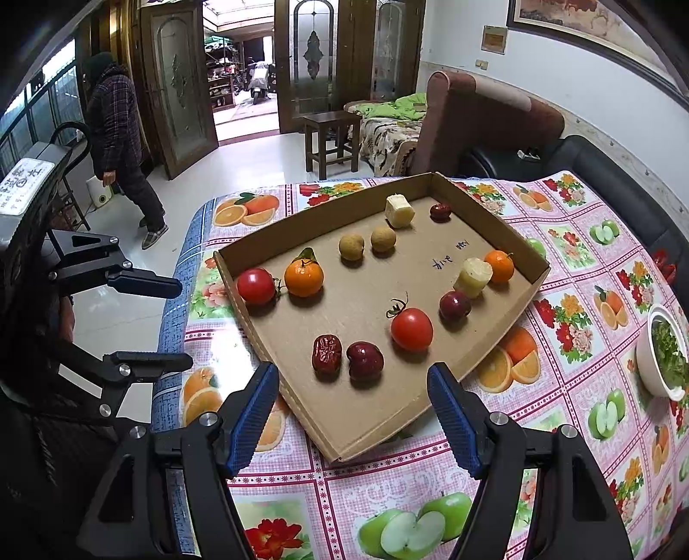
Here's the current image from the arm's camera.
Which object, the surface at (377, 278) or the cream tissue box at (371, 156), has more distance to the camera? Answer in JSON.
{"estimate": null}

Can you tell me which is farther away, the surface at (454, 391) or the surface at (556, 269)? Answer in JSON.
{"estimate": "surface at (556, 269)"}

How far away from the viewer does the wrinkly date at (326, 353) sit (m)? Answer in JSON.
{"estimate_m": 0.190}

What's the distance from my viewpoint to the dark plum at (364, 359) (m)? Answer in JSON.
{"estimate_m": 0.184}

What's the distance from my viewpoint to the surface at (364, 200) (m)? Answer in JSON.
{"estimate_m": 0.296}

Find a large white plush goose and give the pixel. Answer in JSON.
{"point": null}

